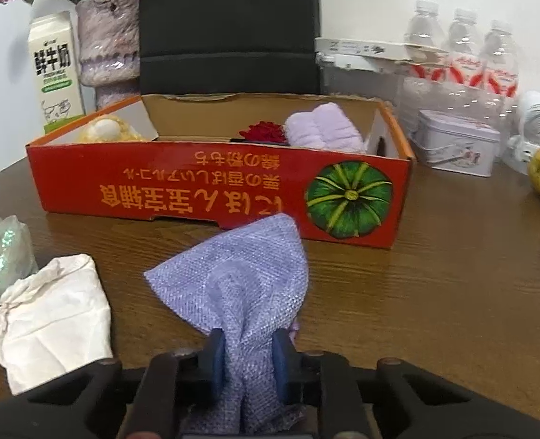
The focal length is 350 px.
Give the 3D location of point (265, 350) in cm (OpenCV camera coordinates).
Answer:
(-0.1, 5.2, 13.4)

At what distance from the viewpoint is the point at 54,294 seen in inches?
7.15

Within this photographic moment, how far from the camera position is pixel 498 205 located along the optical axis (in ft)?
1.09

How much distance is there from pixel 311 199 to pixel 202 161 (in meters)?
0.08

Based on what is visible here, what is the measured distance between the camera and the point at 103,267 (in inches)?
8.93

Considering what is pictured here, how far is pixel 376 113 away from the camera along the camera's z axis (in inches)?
16.06

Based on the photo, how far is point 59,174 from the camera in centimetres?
27.3

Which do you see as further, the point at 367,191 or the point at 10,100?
the point at 10,100

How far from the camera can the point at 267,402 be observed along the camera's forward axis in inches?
4.41

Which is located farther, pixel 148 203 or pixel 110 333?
pixel 148 203

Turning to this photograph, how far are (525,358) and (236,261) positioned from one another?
0.597 ft

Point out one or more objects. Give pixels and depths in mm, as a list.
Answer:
- tin (457, 139): 390 mm
- red cardboard box (200, 196): 258 mm
- purple woven pouch (243, 272): 178 mm

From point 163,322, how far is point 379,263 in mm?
148

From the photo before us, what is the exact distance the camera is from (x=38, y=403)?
59 mm

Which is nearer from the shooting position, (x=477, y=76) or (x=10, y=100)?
(x=477, y=76)

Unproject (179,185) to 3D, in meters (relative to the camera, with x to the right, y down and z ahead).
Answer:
(-0.067, -0.026, 0.256)

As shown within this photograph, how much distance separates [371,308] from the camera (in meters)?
0.20

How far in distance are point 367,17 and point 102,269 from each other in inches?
19.75
